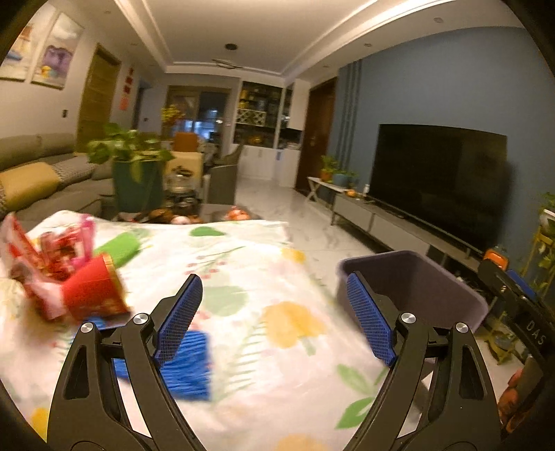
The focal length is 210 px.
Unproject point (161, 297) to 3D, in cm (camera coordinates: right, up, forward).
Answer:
(-15.1, -9.9, 23.7)

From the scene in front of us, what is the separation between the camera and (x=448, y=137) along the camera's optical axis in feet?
3.721

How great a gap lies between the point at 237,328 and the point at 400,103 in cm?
248.3

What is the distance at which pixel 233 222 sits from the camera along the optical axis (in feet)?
1.686

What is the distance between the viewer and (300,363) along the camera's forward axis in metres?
0.173

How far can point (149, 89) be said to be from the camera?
11.670 ft

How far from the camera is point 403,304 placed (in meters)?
0.377

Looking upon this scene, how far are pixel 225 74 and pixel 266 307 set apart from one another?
5.111 metres

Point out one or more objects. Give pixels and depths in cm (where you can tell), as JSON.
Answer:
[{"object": "purple bin", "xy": [416, 281], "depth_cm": 36.1}, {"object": "sofa", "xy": [38, 180]}, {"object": "red paper cup", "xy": [94, 291]}, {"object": "potted plant", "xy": [137, 173], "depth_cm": 41.3}, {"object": "floral cloth", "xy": [250, 267], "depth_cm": 32.1}]

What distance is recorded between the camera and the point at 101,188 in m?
1.241

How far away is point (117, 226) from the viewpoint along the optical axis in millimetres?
403

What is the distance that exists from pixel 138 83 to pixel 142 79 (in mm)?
144

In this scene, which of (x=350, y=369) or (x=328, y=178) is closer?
(x=350, y=369)

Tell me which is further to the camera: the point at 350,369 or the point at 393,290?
the point at 393,290

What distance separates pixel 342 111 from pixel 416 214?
2.119 metres

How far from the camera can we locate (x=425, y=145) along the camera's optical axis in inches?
54.35

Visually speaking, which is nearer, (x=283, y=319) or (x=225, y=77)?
(x=283, y=319)

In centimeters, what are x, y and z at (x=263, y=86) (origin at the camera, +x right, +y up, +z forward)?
(-29.3, 317.9, 425.1)
